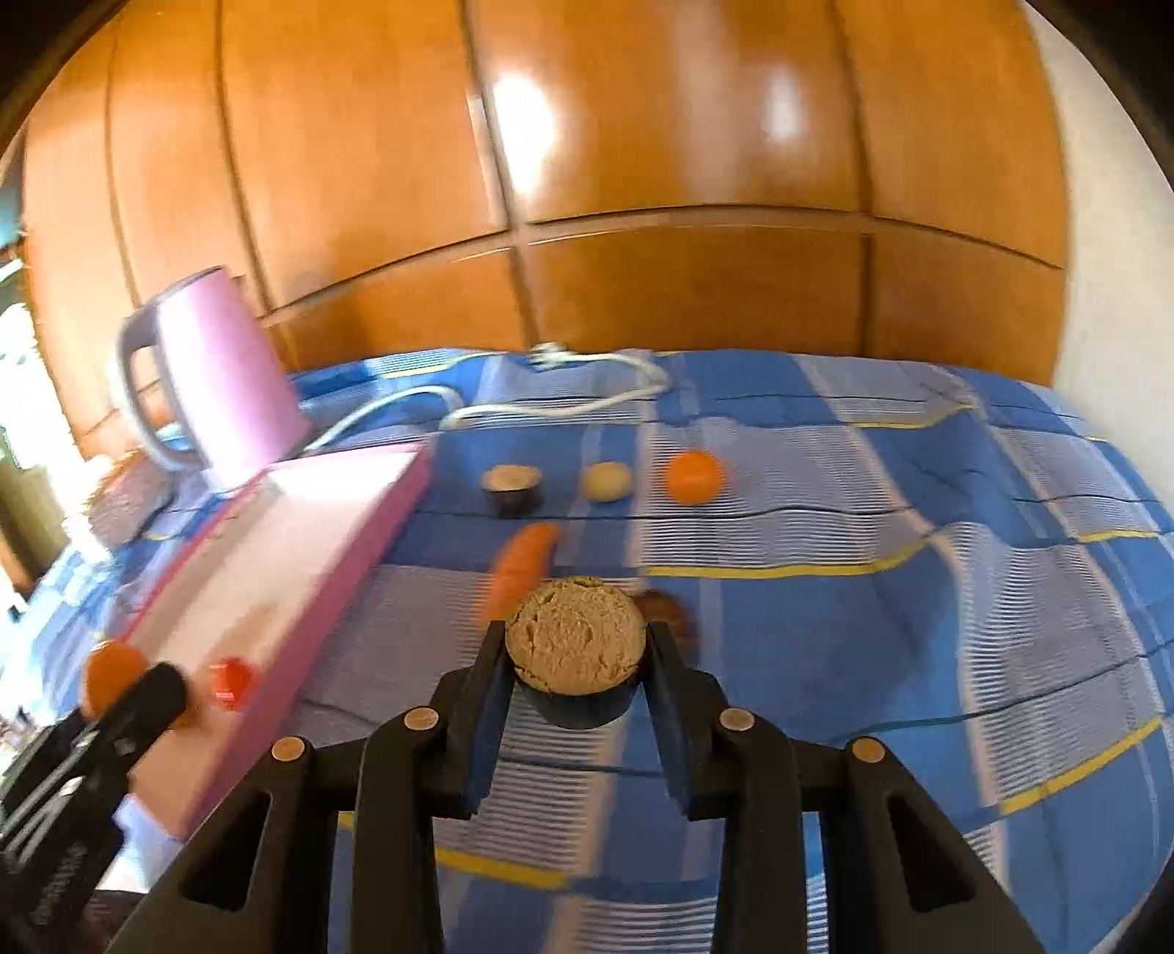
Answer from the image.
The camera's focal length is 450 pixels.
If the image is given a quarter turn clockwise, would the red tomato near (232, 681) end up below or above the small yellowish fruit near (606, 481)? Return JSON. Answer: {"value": "above"}
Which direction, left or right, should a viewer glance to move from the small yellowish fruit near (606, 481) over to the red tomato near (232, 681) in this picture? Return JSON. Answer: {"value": "left"}
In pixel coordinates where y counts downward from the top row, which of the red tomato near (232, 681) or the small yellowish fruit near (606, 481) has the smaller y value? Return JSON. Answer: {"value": "the small yellowish fruit"}
